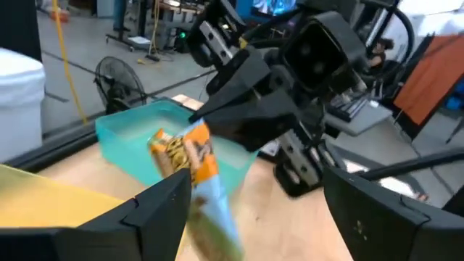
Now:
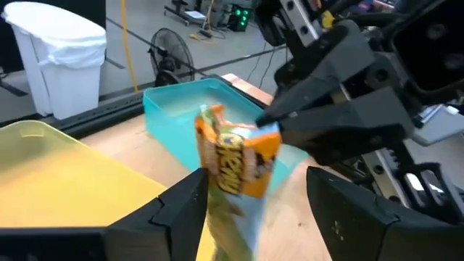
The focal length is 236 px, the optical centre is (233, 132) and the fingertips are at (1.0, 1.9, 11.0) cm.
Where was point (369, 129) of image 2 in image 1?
[272, 118]
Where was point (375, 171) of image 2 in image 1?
[289, 151]
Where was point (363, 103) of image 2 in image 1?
[265, 100]
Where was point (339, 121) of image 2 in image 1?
[248, 113]
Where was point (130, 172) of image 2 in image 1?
[94, 195]
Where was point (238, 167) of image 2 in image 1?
[185, 160]
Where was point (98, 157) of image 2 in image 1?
[58, 186]
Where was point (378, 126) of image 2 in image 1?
[278, 115]
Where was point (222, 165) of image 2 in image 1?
[174, 167]
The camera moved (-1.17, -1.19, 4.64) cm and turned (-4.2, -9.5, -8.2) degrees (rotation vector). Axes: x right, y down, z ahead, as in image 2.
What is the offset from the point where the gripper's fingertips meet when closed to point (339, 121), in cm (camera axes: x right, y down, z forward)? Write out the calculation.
In image 1: (248, 113)
Lens distortion: small
With the camera's turn undone = (248, 113) rotated by (4.2, 9.5, 8.2) degrees = (292, 100)
Shift in x = 292 − 339 = -47 px
Pixels from centre = 292 − 233 = 59 px
Depth = (focal length × move right − pixels from centre × move ahead) ÷ shift = (236 × (-1.17) − 59 × 4.64) ÷ (-47) = (-276.12 − 273.76) ÷ (-47) = -549.88 ÷ (-47) = 11.7 cm
Right of the camera = (x − centre x) × depth ÷ focal length = (339 − 233) × 11.7 ÷ 236 = 5.3 cm
Down from the camera = (y − centre y) × depth ÷ focal length = (121 − 132) × 11.7 ÷ 236 = -0.5 cm
Offset = (right, down, depth) − fingertips = (5.3, -0.5, 11.7) − (1.0, 1.9, 11.0) = (4.3, -2.4, 0.7) cm
Between the fingers? no
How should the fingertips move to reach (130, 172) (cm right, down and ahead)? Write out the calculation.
In image 1: (94, 195)
Lens distortion: small
With the camera's turn undone = (94, 195) rotated by (4.2, 9.5, 8.2) degrees = (138, 157)
Shift in y = 157 − 172 = -15 px
Pixels from centre = 157 − 132 = 25 px
Depth = (focal length × move down − pixels from centre × move ahead) ÷ shift = (236 × (-1.19) − 25 × 4.64) ÷ (-15) = (-280.84 − 116) ÷ (-15) = -396.84 ÷ (-15) = 26.5 cm
Right of the camera = (x − centre x) × depth ÷ focal length = (130 − 233) × 26.5 ÷ 236 = -11.6 cm
Down from the camera = (y − centre y) × depth ÷ focal length = (172 − 132) × 26.5 ÷ 236 = 4.5 cm
Offset = (right, down, depth) − fingertips = (-11.6, 4.5, 26.5) − (1.0, 1.9, 11.0) = (-12.6, 2.6, 15.5) cm
Between the fingers? no
